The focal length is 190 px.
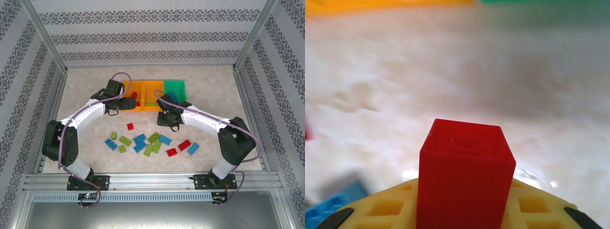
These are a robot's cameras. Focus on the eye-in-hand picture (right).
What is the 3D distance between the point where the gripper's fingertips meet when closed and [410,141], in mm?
84

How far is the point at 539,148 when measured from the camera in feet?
0.47

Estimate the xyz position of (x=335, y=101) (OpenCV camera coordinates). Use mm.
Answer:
(-115, -14, 175)

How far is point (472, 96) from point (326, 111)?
0.14 m

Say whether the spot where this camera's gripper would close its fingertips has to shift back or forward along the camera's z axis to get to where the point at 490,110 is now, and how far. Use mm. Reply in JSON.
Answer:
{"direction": "forward", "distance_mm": 52}

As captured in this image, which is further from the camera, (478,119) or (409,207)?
(478,119)

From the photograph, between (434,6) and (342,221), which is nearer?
(342,221)

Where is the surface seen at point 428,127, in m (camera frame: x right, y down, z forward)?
(-0.024, 0.009, 0.159)

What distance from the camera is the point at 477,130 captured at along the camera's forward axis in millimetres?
78

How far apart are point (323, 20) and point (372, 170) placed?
0.465ft

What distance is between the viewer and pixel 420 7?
5.67 inches

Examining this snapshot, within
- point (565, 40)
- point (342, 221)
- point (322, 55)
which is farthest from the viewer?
point (322, 55)

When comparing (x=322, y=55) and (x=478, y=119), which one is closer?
(x=478, y=119)

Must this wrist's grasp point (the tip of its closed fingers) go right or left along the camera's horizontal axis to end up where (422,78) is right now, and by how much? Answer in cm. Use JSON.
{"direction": "left", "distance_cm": 2.9}

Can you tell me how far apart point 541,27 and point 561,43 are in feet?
0.06

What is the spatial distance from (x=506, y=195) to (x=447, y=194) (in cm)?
1.9

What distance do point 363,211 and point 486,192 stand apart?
4.0cm

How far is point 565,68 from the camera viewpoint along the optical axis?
5.10 inches

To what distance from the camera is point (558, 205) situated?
0.06 m

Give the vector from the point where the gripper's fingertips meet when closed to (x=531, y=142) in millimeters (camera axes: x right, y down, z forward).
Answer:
(56, -16, 49)

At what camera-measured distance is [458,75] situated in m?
0.15

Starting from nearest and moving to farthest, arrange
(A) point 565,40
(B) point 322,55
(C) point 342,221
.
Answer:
(C) point 342,221 < (A) point 565,40 < (B) point 322,55

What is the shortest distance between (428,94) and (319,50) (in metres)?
0.11

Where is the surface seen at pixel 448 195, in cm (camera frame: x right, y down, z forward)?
(-0.3, 2.6, 6.2)

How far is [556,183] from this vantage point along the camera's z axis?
0.14 meters

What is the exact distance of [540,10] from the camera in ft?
0.42

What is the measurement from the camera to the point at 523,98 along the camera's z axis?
139 millimetres
